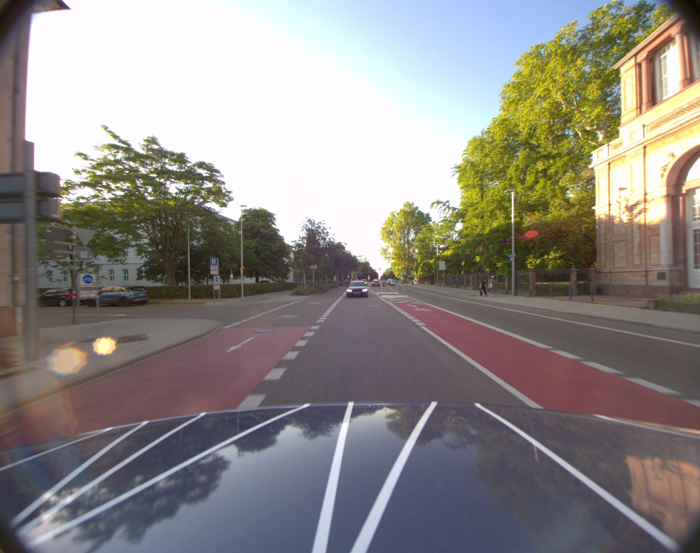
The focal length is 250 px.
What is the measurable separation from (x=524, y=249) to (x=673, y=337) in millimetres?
14792

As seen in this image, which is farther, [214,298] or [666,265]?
[214,298]

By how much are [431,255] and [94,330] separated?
68.2 metres

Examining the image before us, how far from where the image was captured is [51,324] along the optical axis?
11.4 meters

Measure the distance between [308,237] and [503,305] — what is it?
24623 mm

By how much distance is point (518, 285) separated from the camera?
75.7 feet

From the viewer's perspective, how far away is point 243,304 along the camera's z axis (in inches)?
730

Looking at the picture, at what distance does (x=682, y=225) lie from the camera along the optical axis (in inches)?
526

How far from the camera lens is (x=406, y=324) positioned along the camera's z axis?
8870 millimetres

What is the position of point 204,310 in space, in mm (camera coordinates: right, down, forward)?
(-9236, 2001, 15505)

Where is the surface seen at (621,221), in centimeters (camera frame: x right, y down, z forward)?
(1808, -384, 1643)

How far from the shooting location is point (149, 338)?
7871mm

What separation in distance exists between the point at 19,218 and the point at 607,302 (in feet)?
77.0

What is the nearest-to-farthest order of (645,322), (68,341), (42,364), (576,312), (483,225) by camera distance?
(42,364) → (68,341) → (645,322) → (576,312) → (483,225)

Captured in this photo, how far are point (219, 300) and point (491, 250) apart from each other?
24.0 m

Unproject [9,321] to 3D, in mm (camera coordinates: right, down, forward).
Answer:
(-10233, 1270, 7359)

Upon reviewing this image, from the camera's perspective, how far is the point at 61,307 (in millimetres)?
19515

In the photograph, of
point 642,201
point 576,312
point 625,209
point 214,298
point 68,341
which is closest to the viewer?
point 68,341

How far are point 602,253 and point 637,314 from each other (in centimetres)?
1029

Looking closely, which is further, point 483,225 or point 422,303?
point 483,225

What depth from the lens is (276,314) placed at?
495 inches

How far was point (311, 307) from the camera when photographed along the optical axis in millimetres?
15360

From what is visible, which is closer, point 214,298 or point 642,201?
point 642,201
